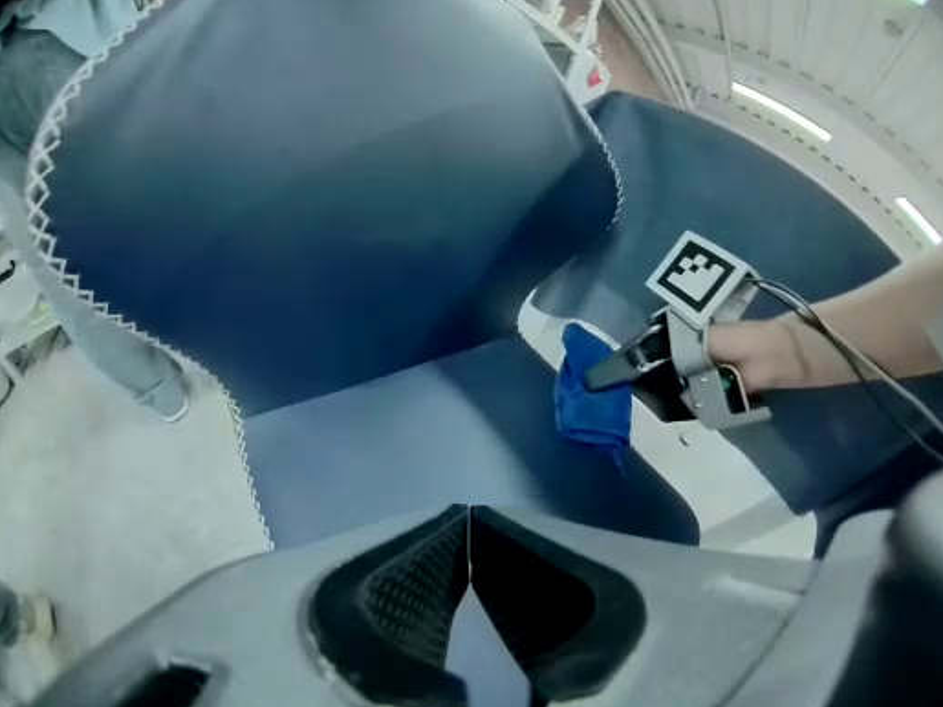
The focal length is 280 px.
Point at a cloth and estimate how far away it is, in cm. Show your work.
Pixel: (590, 418)
Edges: (555, 395), (630, 395)
Size in pixels = 630 - 555 = 75 px
Actual size ~ 8.3 cm
Depth = focal length * actual size / size in pixels = 280 * 8.3 / 75 = 31.0 cm
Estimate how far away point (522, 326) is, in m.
0.414
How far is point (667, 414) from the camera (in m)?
0.255
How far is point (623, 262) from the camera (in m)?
0.317
